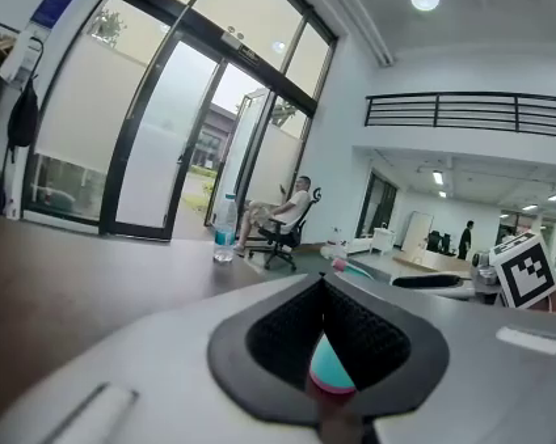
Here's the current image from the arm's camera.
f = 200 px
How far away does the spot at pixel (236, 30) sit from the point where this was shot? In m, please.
1.83 m
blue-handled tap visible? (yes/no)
no
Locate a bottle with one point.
(224, 229)
